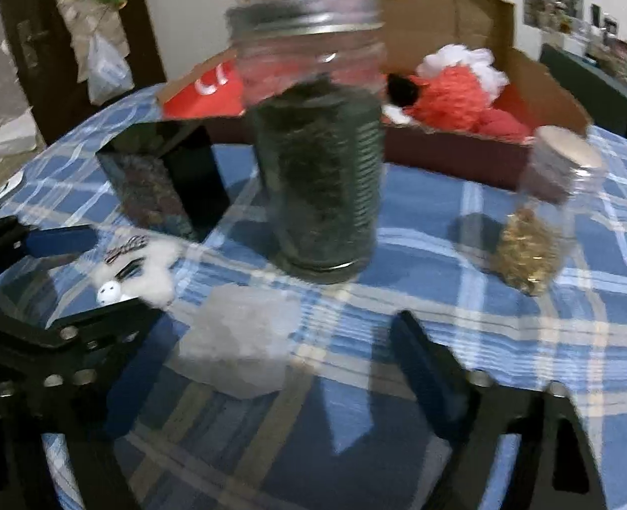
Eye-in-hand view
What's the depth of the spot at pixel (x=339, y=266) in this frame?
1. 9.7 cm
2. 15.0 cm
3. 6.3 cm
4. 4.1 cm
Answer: 2
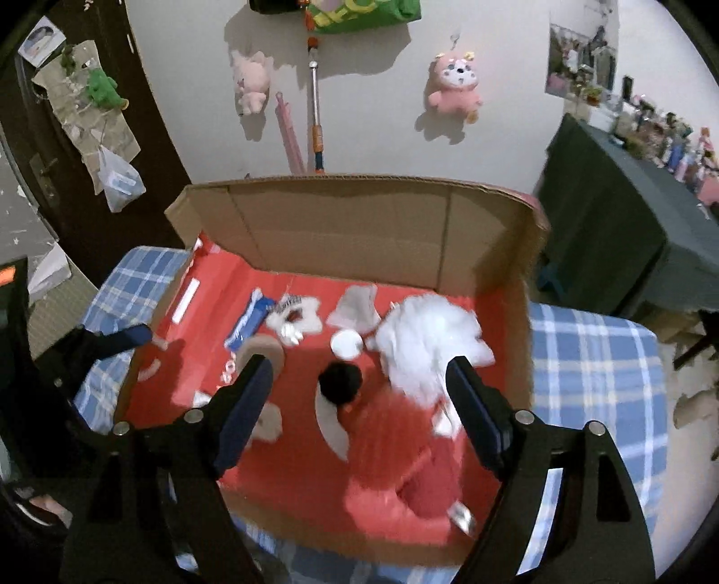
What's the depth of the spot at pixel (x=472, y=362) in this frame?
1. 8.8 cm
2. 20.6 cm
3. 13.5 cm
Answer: 2
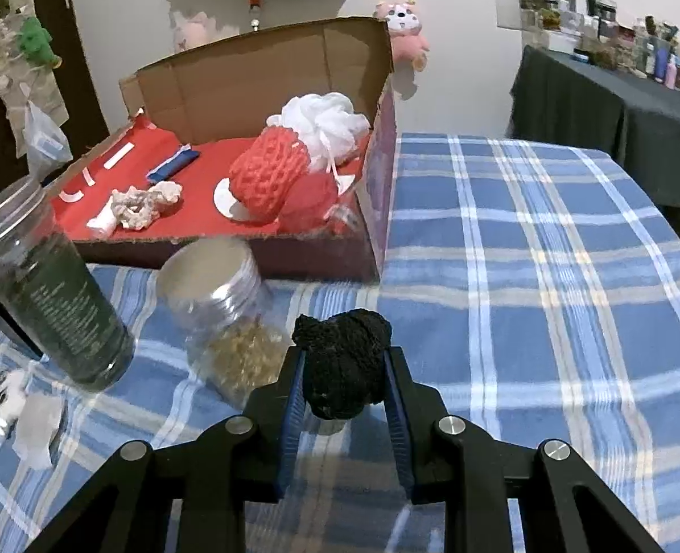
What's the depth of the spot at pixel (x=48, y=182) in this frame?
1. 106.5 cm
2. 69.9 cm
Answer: 1
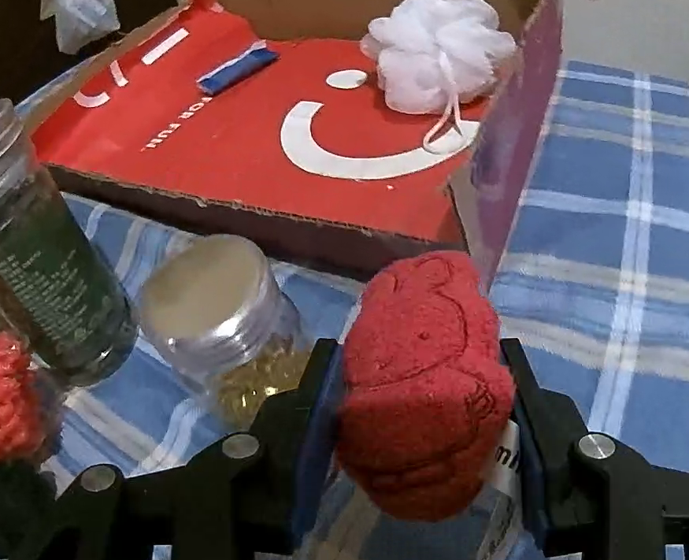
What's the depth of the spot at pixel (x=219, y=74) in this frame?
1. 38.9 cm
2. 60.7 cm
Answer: 1
